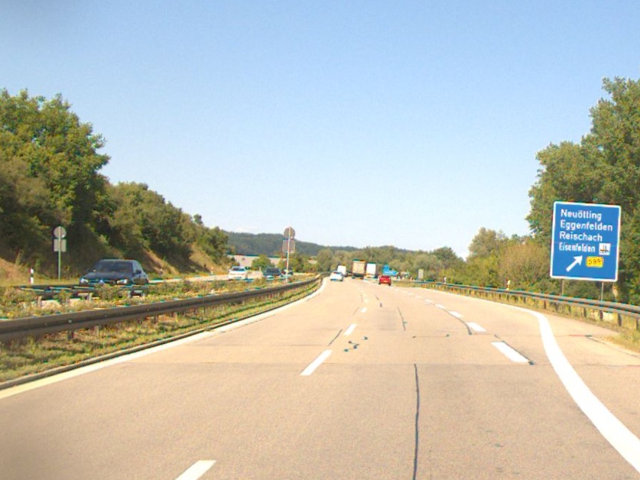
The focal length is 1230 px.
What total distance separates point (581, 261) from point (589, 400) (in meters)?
48.6

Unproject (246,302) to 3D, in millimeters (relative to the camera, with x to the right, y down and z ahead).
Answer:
(-2892, 2376, 49766)

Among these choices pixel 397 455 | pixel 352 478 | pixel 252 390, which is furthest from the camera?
pixel 252 390

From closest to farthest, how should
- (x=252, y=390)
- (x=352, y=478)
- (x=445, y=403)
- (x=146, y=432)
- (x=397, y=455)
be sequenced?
(x=352, y=478), (x=397, y=455), (x=146, y=432), (x=445, y=403), (x=252, y=390)

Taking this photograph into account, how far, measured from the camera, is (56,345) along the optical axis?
2244 cm

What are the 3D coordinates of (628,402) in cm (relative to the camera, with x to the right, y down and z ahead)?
(375, 189, 1474)

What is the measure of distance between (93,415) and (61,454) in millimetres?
3137

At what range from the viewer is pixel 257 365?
20955 mm

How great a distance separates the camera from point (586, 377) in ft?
60.8

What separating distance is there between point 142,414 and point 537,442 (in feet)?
15.8

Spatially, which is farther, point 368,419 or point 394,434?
point 368,419

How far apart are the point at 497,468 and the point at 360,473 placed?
1.13 m

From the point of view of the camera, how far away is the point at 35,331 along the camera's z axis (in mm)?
20132

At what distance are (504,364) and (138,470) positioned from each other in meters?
11.9

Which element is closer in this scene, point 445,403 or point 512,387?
point 445,403

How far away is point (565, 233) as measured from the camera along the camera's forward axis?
6291 cm

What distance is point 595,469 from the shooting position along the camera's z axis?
9786 mm

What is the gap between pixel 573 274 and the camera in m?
62.9

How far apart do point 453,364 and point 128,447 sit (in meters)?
10.3

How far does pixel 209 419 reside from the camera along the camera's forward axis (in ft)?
44.3

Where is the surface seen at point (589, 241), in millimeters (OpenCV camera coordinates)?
(13834, 95, 62652)

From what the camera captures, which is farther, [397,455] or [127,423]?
[127,423]

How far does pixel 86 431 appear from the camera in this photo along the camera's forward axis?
1246cm
